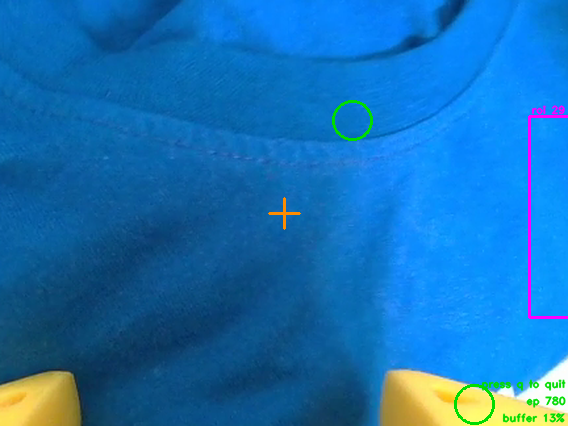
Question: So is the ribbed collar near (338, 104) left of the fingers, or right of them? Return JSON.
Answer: {"answer": "right"}

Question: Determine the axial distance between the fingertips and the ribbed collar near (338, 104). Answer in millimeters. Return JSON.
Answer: {"answer_mm": 44}

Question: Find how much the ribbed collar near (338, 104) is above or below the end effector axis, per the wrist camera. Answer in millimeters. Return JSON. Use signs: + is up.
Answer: {"up_mm": 42}

